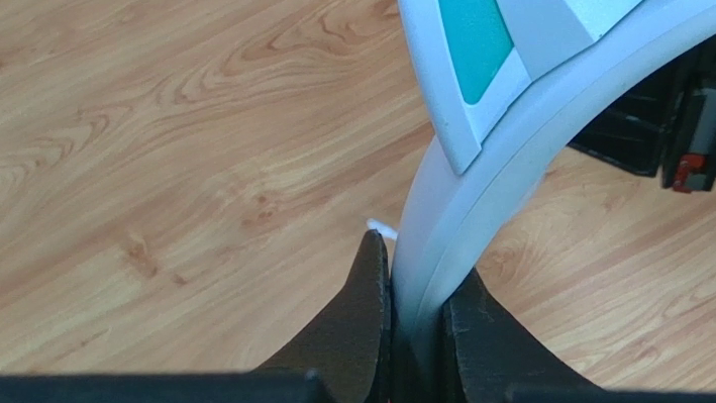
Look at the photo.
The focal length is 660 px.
How far are the surface at (x=224, y=61) and the surface at (x=81, y=70) from each other? about 0.102 meters
Say the depth of the surface at (x=224, y=61). about 0.475 meters
Between the surface at (x=368, y=321) and the surface at (x=413, y=333), how far is it? about 0.009 meters
camera distance: the surface at (x=368, y=321) less than the surface at (x=81, y=70)? yes
